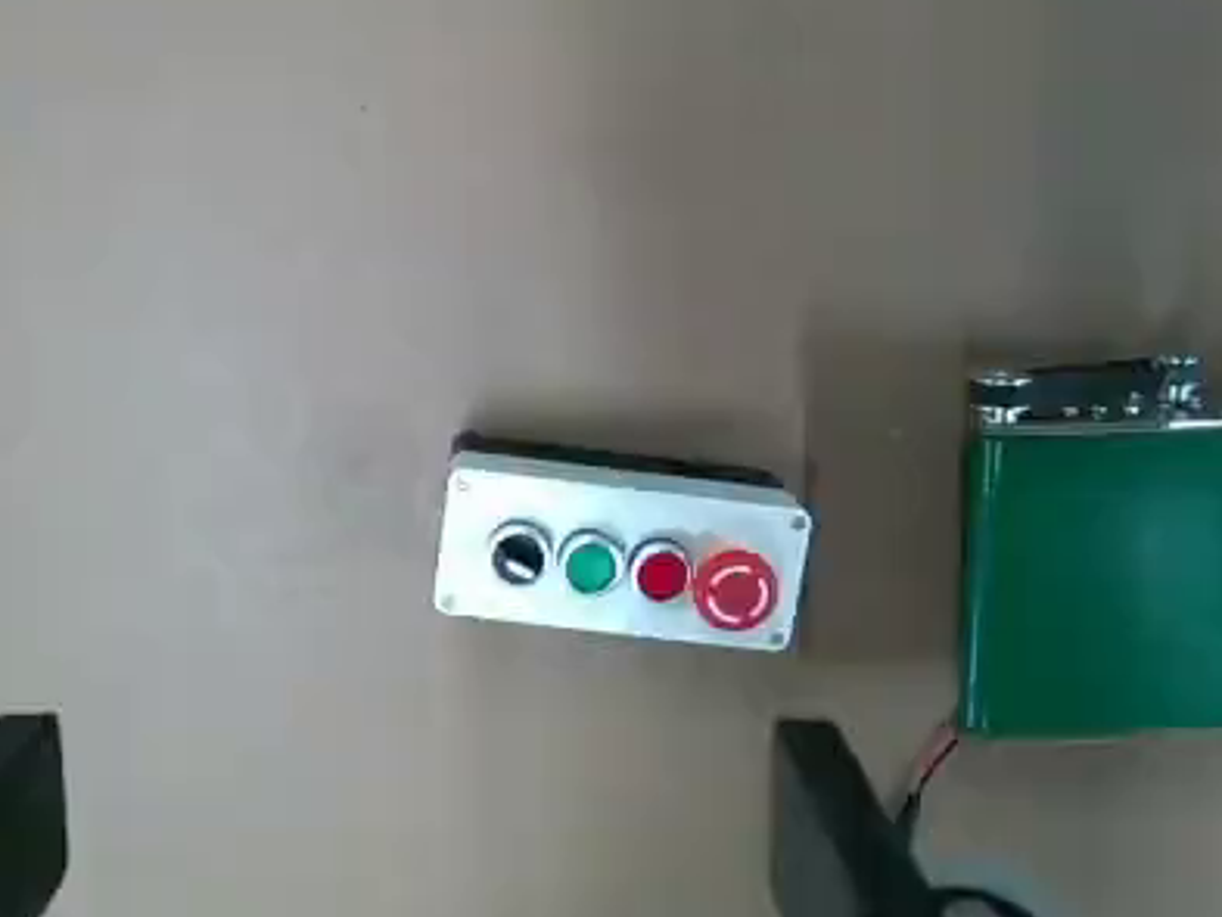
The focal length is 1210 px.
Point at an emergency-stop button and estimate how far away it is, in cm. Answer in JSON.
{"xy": [738, 585], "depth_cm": 54.6}
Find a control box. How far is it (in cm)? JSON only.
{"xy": [570, 539], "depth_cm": 55.7}
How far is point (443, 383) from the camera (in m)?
0.615
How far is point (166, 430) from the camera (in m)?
0.616
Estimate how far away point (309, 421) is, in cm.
61.7
